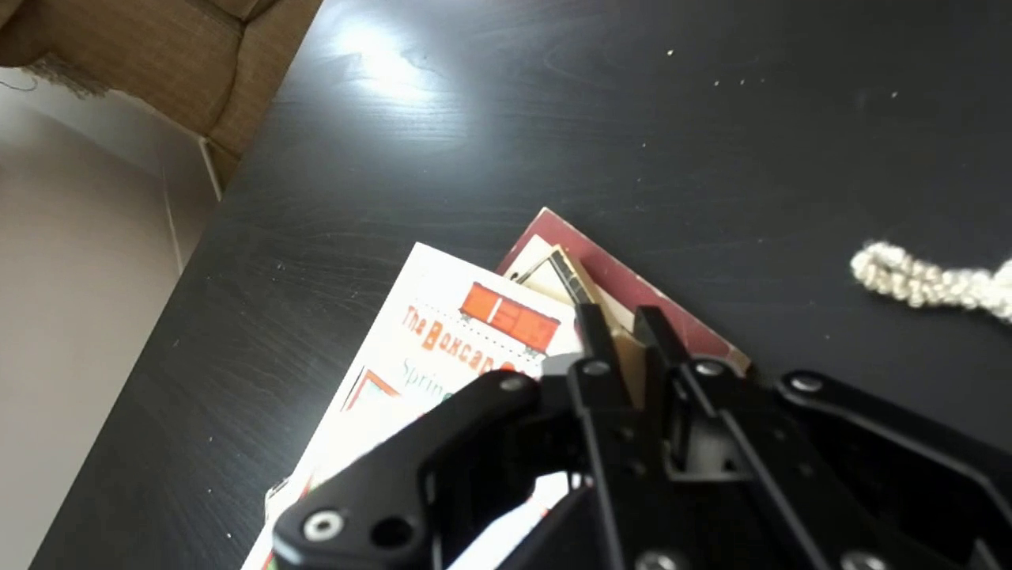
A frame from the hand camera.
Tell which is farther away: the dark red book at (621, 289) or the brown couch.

That would be the brown couch.

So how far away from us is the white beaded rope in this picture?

Roughly 165 millimetres from the viewpoint.

